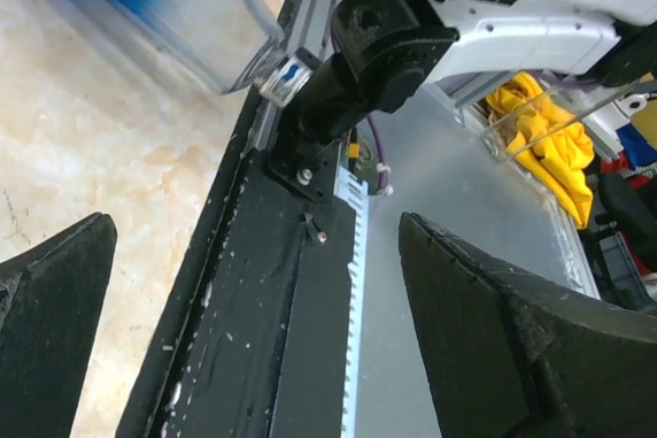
Report fingertip-to-bottle at (184,1) range. In millimeters, please. Roughly is fine. Leave out the unit.
213
